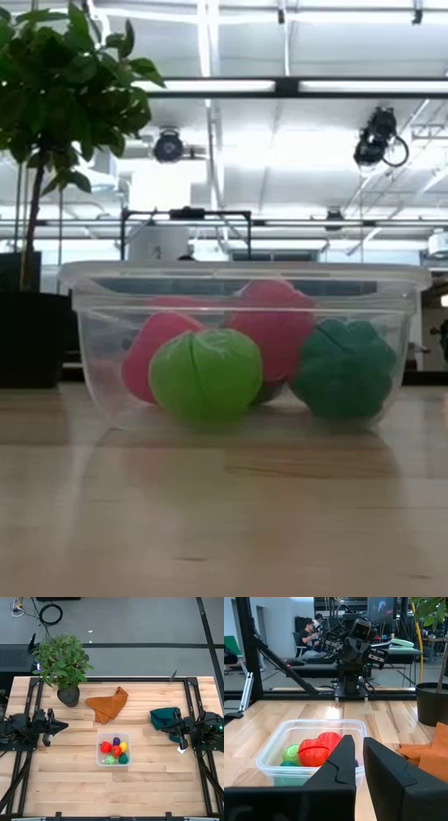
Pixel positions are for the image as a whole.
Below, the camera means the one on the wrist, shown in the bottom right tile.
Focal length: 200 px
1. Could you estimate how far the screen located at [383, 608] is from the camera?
1358 millimetres
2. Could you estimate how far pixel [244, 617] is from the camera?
692 millimetres
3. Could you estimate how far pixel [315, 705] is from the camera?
719 millimetres
